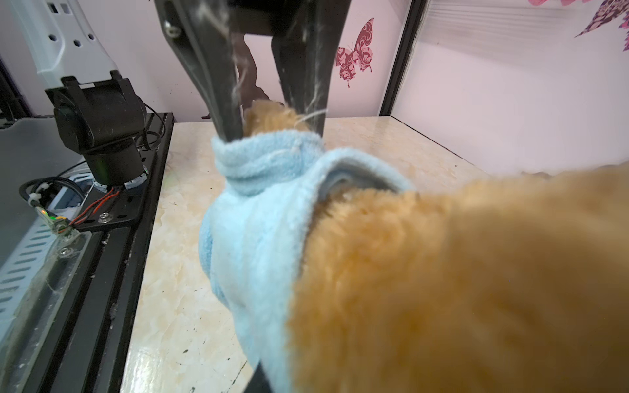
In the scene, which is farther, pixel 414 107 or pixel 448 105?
pixel 414 107

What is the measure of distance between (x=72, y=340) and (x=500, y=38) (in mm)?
881

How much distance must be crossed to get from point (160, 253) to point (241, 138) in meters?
0.26

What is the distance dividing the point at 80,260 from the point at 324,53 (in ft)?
1.10

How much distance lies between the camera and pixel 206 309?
0.23m

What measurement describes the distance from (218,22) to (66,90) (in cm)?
29.0

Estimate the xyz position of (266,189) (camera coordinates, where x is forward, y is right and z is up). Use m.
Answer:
(0.085, -0.015, -0.001)

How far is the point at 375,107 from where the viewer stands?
2.767ft

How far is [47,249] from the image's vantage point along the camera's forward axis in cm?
25.5

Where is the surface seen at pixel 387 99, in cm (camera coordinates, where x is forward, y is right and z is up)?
(82.5, 30.7, 30.3)

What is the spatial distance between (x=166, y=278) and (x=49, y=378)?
0.10 metres

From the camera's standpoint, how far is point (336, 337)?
44mm

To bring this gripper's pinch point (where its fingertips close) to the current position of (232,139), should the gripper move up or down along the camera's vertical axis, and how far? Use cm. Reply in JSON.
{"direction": "up", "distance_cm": 6.8}

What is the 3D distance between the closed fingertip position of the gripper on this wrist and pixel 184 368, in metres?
0.17

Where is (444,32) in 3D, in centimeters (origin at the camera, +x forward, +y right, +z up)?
(64.3, 40.8, 42.0)

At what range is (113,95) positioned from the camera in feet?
0.89

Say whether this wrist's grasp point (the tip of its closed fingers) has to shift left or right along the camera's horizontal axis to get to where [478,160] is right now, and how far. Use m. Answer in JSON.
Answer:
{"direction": "right", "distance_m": 0.465}

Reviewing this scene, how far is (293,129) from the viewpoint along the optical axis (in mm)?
88

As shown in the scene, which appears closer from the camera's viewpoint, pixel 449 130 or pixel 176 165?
pixel 176 165

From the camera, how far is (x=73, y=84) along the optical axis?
0.790 ft

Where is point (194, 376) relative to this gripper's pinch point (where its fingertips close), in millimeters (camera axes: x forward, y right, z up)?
(93, -92, -101)

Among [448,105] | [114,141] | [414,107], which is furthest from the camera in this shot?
[414,107]

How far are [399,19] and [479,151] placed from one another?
1.494 feet

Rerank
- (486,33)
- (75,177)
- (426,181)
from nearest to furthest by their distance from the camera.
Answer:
(75,177) < (426,181) < (486,33)

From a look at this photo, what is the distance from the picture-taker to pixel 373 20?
0.68 metres

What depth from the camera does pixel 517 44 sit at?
19.67 inches

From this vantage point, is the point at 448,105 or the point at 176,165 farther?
the point at 448,105
